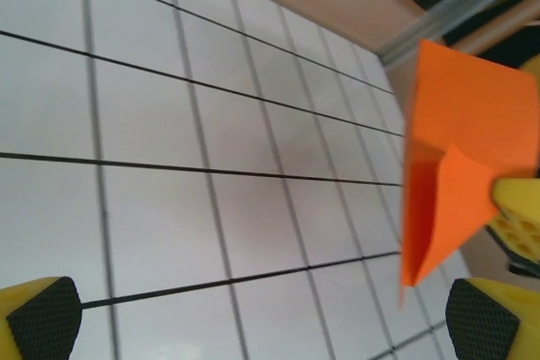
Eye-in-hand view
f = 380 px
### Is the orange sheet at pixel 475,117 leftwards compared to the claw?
No

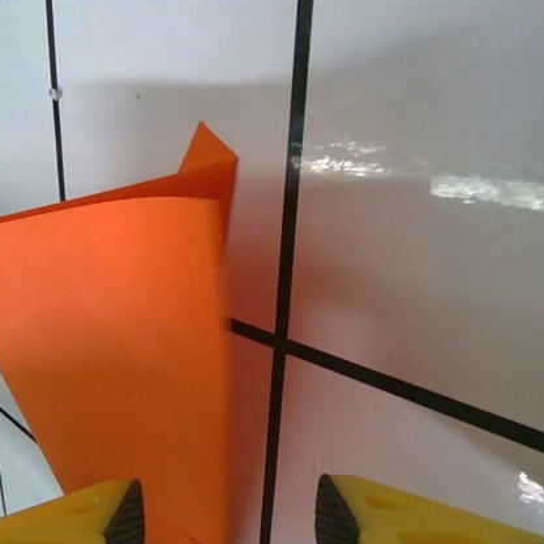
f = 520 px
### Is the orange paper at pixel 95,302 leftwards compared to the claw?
Yes

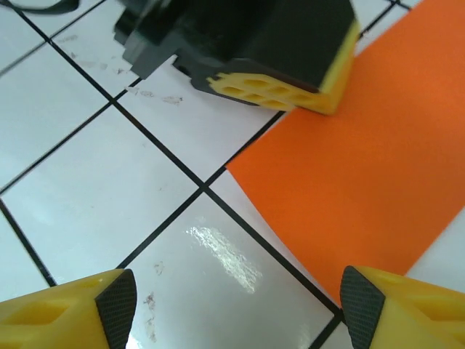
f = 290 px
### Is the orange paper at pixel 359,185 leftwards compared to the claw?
No

